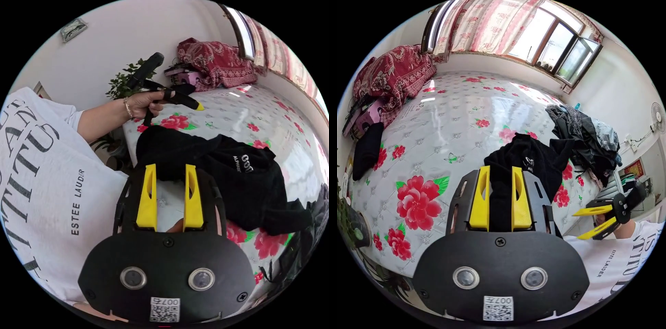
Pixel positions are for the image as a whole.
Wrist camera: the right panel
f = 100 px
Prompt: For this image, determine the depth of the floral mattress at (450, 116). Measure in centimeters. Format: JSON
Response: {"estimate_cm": 48.1}

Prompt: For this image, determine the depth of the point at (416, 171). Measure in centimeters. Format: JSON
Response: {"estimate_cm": 29.4}

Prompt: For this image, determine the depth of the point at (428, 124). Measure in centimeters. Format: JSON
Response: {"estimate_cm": 41.1}

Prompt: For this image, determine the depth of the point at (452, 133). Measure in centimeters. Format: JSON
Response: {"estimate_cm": 43.2}

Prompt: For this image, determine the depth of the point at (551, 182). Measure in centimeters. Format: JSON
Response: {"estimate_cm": 41.8}

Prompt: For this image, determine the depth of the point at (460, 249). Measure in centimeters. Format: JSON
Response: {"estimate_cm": 4.0}

